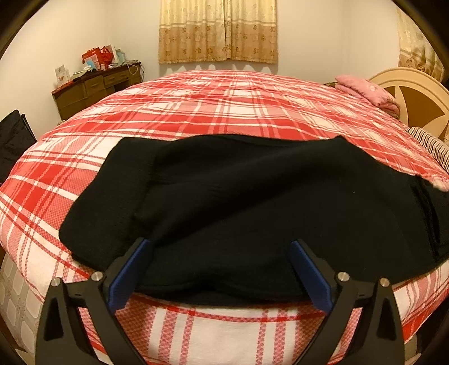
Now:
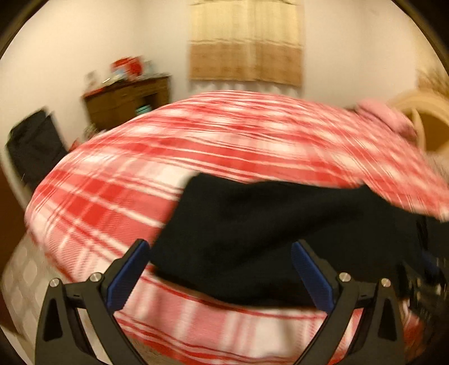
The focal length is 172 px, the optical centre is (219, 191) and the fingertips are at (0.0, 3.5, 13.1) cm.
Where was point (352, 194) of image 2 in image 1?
[325, 146]
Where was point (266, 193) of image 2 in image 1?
[208, 151]
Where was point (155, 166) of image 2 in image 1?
[94, 140]
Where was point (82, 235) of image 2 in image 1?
[22, 222]
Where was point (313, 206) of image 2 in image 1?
[272, 161]
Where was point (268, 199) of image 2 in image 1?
[212, 158]
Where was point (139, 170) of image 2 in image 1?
[79, 146]
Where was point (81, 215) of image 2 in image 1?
[23, 202]
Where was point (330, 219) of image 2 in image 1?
[299, 178]
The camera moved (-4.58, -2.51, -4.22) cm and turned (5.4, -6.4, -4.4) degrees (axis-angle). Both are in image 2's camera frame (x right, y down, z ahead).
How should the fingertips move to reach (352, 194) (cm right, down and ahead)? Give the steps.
Match in image 1: (325, 146)
Lens distortion: too large to triangulate
Estimated depth: about 19.2 cm
Right of the camera: about 19.2 cm
Down from the camera: about 0.5 cm
From the fingertips = (right, down, depth) - fingertips = (19.2, 0.5, 19.2) - (0.0, 3.5, 13.1) = (19.2, -3.0, 6.1) cm
If I closed now, would that point be between the fingertips? no
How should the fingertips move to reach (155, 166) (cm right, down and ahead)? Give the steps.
Match in image 1: (94, 140)
Lens distortion: too large to triangulate
Estimated depth: about 25.4 cm
Right of the camera: about -10.1 cm
Down from the camera: about -4.0 cm
From the fingertips = (right, down, depth) - fingertips = (-10.1, -4.0, 25.4) - (0.0, 3.5, 13.1) = (-10.1, -7.5, 12.3) cm
If I closed now, would that point be between the fingertips? no
